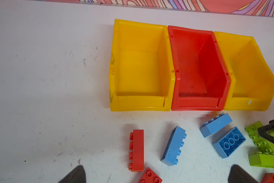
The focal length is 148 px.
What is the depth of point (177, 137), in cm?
27.9
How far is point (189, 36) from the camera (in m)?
0.368
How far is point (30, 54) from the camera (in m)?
0.332
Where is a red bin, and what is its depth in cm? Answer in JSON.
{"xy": [212, 63], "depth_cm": 35.6}
